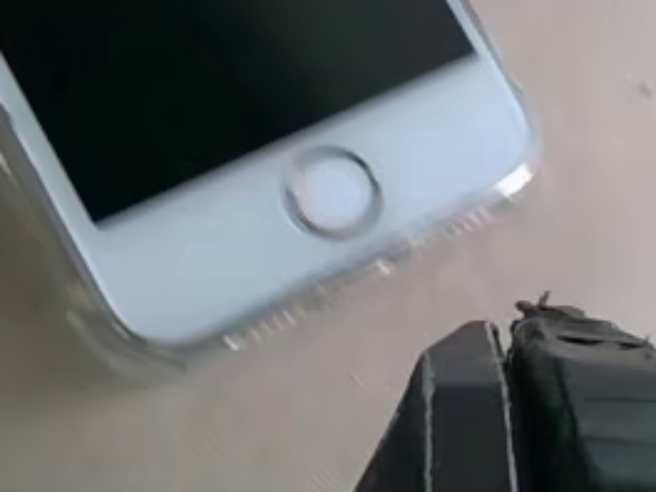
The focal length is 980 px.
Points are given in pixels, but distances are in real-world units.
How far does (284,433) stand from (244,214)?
28 mm

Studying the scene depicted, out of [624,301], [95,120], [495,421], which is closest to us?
[495,421]

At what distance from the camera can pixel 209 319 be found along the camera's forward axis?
112 millimetres

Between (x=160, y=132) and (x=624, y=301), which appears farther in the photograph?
(x=624, y=301)

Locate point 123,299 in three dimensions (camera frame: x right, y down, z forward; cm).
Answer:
(-2.2, 0.6, 10.9)

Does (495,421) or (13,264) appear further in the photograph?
(13,264)

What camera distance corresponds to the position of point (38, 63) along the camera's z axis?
113 mm

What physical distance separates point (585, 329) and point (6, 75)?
6.9 cm

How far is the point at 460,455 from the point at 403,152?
5.8 centimetres

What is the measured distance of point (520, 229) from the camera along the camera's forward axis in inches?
5.29

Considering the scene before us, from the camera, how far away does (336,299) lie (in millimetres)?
126

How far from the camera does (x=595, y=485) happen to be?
63 millimetres

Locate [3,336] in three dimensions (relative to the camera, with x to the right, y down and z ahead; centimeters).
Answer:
(-3.7, 1.0, 11.5)

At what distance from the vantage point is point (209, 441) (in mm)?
119

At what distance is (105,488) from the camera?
0.377 ft

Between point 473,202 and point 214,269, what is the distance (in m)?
0.034

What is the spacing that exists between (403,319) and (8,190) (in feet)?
0.166

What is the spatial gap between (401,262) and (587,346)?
51mm

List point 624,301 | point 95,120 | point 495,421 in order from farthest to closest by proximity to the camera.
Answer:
1. point 624,301
2. point 95,120
3. point 495,421

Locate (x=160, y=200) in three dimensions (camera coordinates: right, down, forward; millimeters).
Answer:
(-19, -5, 112)

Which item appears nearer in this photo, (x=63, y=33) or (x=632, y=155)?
(x=63, y=33)

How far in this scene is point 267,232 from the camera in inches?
4.51

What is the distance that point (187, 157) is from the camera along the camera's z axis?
0.375 feet
